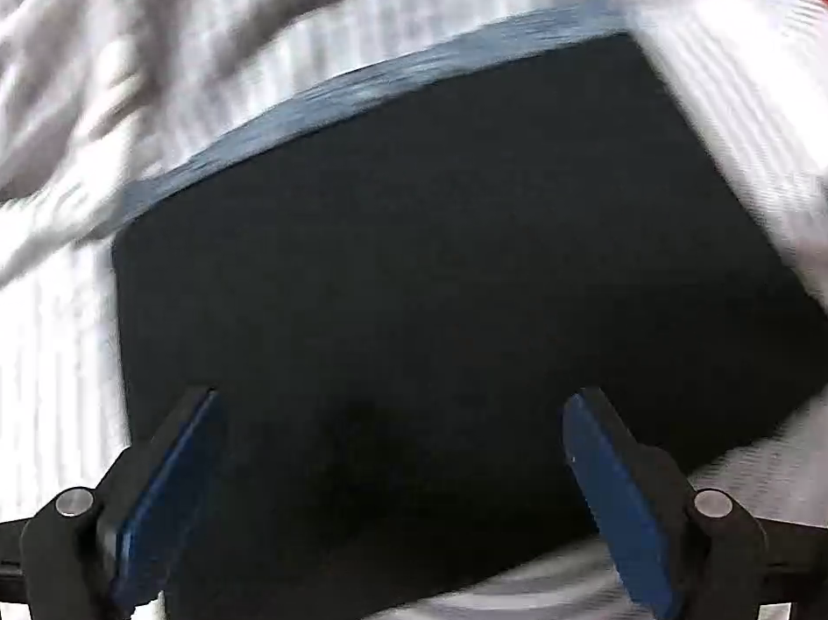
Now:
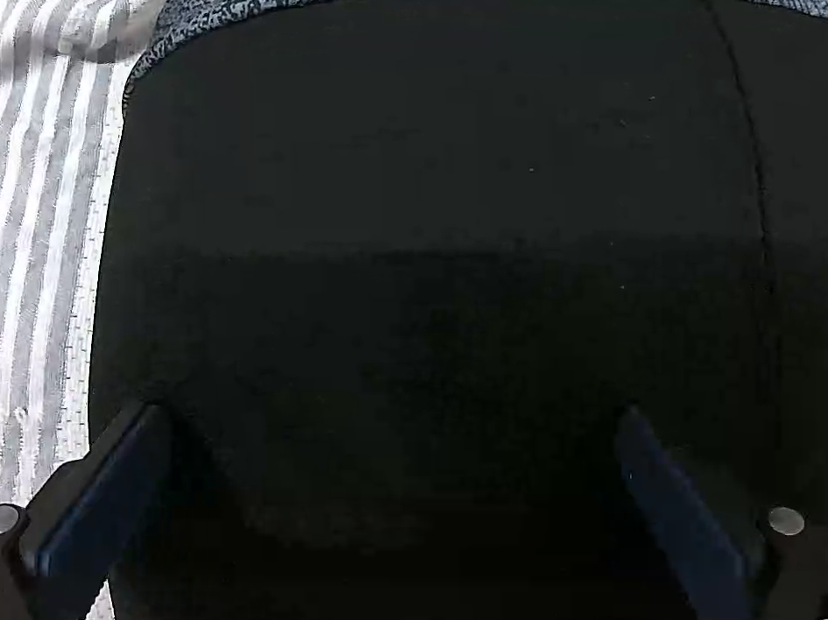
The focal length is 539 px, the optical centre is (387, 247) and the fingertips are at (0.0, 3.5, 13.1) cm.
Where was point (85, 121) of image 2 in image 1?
[90, 286]
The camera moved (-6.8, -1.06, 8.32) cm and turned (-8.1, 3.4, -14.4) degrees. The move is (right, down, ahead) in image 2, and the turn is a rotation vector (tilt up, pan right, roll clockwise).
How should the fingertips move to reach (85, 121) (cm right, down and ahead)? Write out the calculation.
Same point in image 1: (90, 286)
Lens distortion: too large to triangulate
Estimated depth: about 17.1 cm
Right of the camera: about -11.0 cm
Down from the camera: about -4.6 cm
From the fingertips = (right, down, depth) - fingertips = (-11.0, -4.6, 17.1) - (0.0, 3.5, 13.1) = (-11.0, -8.1, 4.0) cm
Would the fingertips close on that exact spot? no
